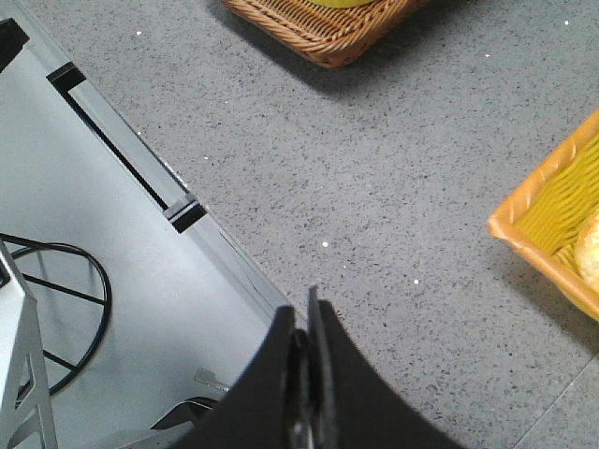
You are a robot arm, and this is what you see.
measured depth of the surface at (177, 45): 0.497 meters
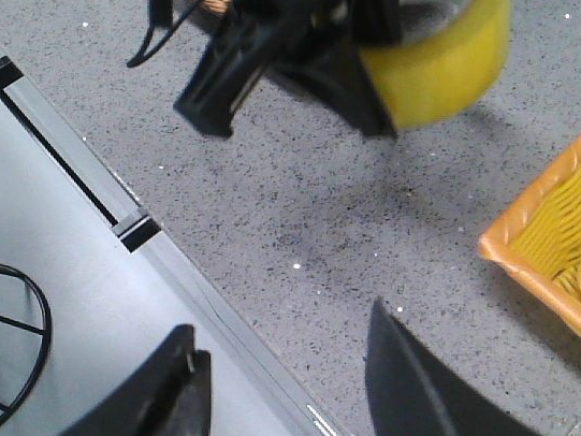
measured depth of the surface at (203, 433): 0.107 meters
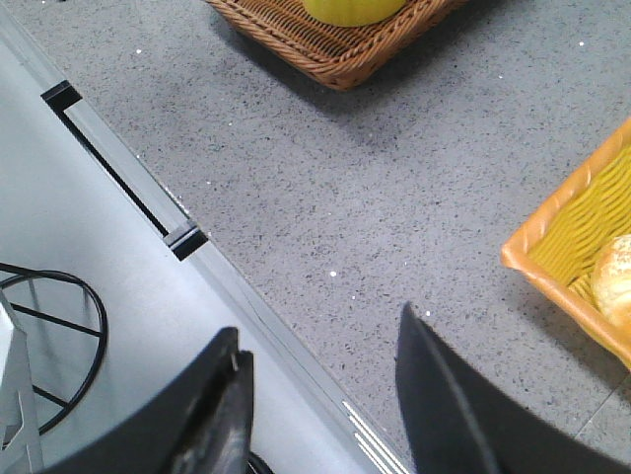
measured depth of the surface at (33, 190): 1.564 meters
